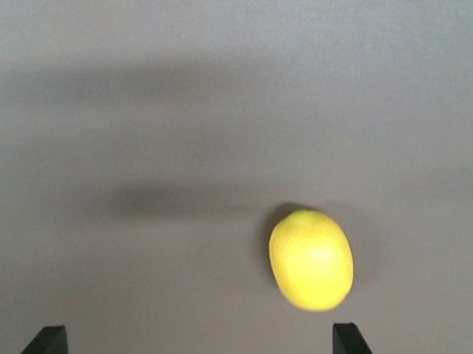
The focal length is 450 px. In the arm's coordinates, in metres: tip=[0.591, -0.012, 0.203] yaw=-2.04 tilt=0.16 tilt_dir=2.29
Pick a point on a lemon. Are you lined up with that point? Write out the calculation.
Lemon: at (311, 261)
Spot straight below the gripper: (229, 175)
Offset right in the picture ≈ 0.059 m
Offset up in the picture ≈ -0.048 m
Picture right, in the arm's axes = (cos(yaw), sin(yaw)) = (cos(-2.04), sin(-2.04)) = (-0.452, -0.892)
Picture up, in the arm's axes = (-sin(yaw), cos(yaw)) = (0.892, -0.452)
Move = offset right * picture right + offset up * picture up = 0.059 * (-0.452, -0.892) + (-0.048) * (0.892, -0.452) = (-0.069, -0.031) m
Goal = tip + move = (0.591, -0.012) + (-0.069, -0.031) = (0.522, -0.043) m
Distance to move = sqrt((-0.069)^2 + (-0.031)^2) = 0.076 m
Lined up (within 0.02 m)? 0.076 >= 0.02, so no
